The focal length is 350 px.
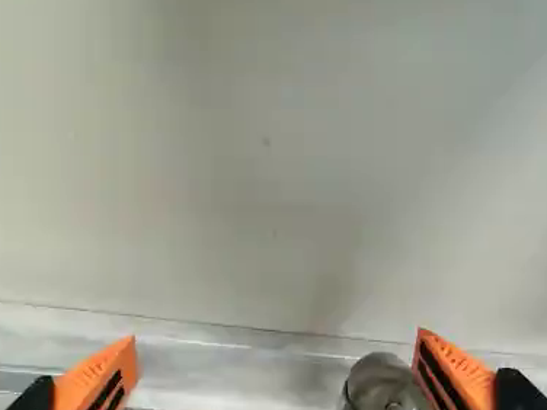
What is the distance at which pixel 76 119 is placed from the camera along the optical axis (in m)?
0.254

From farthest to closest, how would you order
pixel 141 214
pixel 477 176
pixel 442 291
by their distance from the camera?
1. pixel 442 291
2. pixel 141 214
3. pixel 477 176

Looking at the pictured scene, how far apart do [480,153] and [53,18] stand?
0.944 feet

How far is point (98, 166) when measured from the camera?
0.887ft

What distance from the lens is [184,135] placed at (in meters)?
0.257

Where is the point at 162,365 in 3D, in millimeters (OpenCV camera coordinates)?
(-120, 172, 350)

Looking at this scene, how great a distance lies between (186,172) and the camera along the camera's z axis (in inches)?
10.62

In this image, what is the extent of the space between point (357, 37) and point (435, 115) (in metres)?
0.073

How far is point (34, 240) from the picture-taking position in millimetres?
308

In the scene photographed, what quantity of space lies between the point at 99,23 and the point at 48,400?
0.209 meters

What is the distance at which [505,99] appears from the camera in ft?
0.773

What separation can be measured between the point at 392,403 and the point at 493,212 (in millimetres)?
168

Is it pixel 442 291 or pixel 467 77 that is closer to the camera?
pixel 467 77

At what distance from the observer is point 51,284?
1.097 feet

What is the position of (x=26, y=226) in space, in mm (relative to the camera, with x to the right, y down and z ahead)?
(-215, 19, 301)

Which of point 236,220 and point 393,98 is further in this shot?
point 236,220

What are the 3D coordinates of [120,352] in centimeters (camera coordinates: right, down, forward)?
(-7.2, 6.9, 15.3)

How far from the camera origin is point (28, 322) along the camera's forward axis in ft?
1.107

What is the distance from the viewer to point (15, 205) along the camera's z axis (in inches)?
11.46

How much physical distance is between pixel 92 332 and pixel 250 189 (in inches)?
8.95

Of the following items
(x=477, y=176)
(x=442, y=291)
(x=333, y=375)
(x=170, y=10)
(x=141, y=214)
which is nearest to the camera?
(x=170, y=10)

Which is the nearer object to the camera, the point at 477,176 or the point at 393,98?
the point at 393,98

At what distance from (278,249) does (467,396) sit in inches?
7.79
